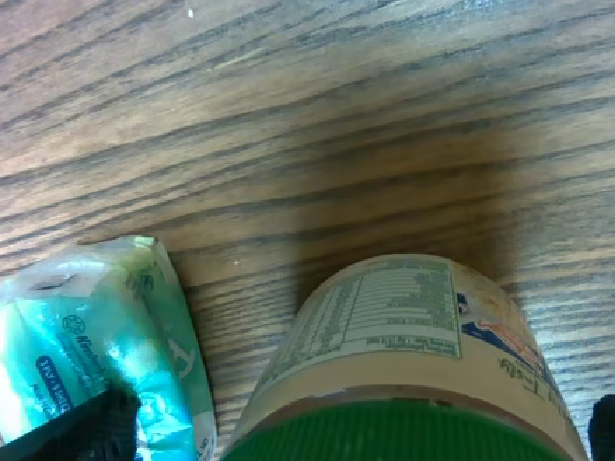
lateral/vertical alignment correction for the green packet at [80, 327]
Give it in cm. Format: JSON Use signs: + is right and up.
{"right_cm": -6.0, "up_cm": 1.8}
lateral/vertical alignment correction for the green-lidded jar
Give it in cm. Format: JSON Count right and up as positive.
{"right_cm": 0.5, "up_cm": 2.6}
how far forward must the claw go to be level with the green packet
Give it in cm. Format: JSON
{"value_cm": 0.5}
